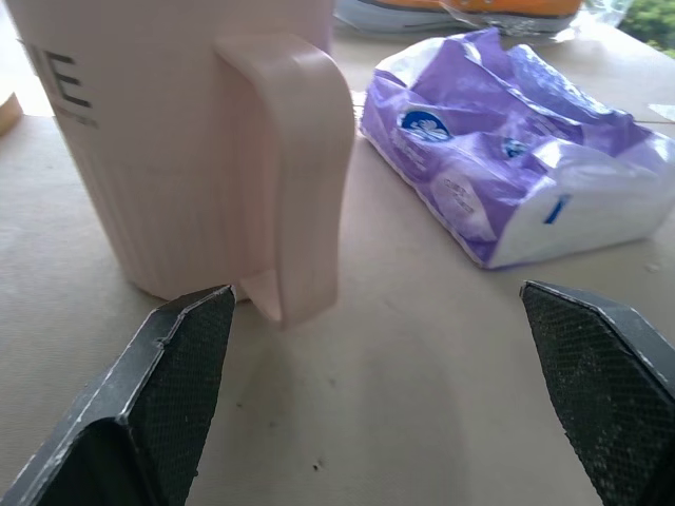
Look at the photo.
**Question:** Between the smooth looped handle at pixel (300,170) and point (493,56), which is nearer the lens?
**Answer:** The smooth looped handle at pixel (300,170).

**Question:** camera-to-point (406,278) minus camera-to-point (117,72)? A rough figure will do.
**Answer:** Approx. 75 mm.

**Question:** Pick the nearer of point (179,485) and point (418,337).
**Answer:** Point (179,485).

**Question:** Which is nearer to us in this shot, point (418,470) or point (296,92)?
**Answer:** Point (296,92).

**Question:** In the actual world, point (296,92) is how far from the smooth looped handle at pixel (300,170)? A rough figure will do.
**Answer:** Approx. 16 mm.

**Question:** Report the point-to-point distance between point (493,56) and point (179,485). A rough figure will do.
**Answer:** Approx. 241 mm.

